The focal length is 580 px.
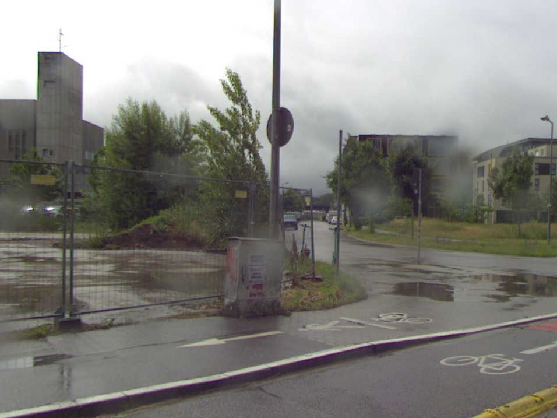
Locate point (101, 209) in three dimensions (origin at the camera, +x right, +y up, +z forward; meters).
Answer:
(-11.43, -0.01, 37.57)

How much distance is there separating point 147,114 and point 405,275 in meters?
27.2

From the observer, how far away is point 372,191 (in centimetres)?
4620

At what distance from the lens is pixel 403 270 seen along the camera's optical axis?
16333 mm

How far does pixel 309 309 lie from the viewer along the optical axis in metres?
8.90

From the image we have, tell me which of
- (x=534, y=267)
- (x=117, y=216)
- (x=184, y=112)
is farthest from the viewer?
(x=184, y=112)

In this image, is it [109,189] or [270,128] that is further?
[109,189]

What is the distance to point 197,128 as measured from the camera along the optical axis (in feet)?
65.8

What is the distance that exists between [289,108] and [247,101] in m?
11.8

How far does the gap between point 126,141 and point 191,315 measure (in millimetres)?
30301

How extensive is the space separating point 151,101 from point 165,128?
4.02 meters

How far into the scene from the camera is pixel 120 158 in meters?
37.9

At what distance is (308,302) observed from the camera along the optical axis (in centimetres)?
906

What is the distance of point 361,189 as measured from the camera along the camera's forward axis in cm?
4746

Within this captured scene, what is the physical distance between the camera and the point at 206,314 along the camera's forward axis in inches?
323

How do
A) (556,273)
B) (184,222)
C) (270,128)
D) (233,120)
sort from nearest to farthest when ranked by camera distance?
1. (270,128)
2. (556,273)
3. (233,120)
4. (184,222)

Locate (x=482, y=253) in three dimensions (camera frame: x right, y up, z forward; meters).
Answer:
(8.86, -1.86, 24.98)

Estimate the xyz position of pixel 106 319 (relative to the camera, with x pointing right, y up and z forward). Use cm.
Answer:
(-234, -145, 791)

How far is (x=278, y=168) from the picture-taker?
344 inches

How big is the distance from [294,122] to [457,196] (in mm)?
65808

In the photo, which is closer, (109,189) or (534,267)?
(534,267)

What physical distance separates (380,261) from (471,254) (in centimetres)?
568
